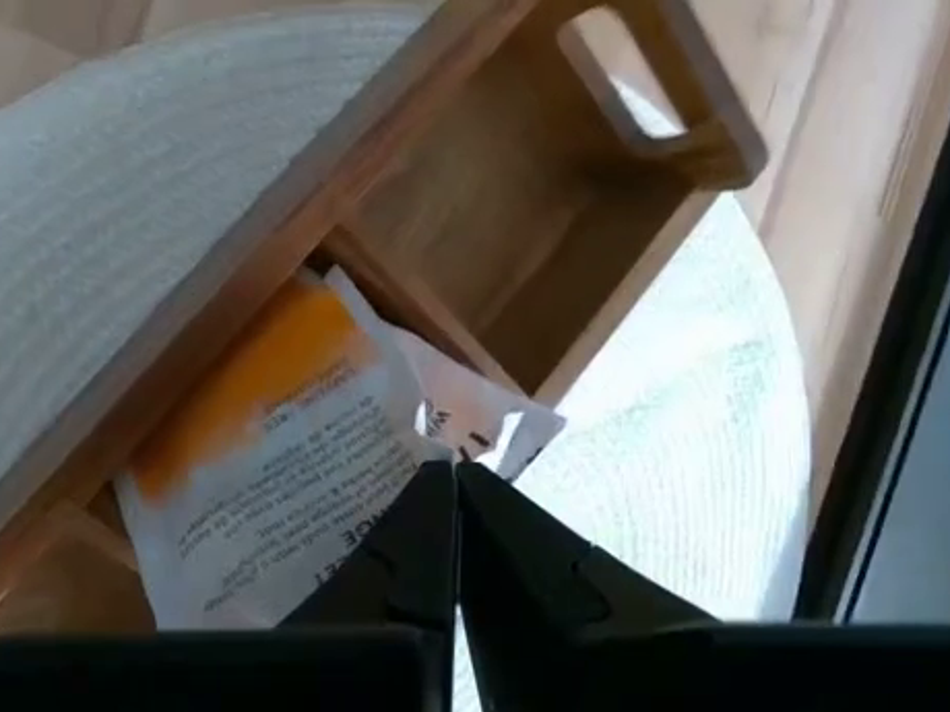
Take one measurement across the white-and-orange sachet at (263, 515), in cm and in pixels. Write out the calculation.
True span ≈ 7.2 cm
Endpoints: (156, 623), (431, 348)
Span in pixels = √((431 - 156)² + (623 - 348)²) = 389 px
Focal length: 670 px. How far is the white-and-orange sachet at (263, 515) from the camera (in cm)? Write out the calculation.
Depth = focal length · true span / span in pixels = 670 · 7.2 / 389 = 12.4 cm
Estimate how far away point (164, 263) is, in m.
0.17
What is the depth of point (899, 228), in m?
0.30
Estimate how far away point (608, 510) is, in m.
0.25
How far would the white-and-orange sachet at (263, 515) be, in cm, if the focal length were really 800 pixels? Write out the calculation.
Depth = focal length · true span / span in pixels = 800 · 7.2 / 389 = 14.8 cm
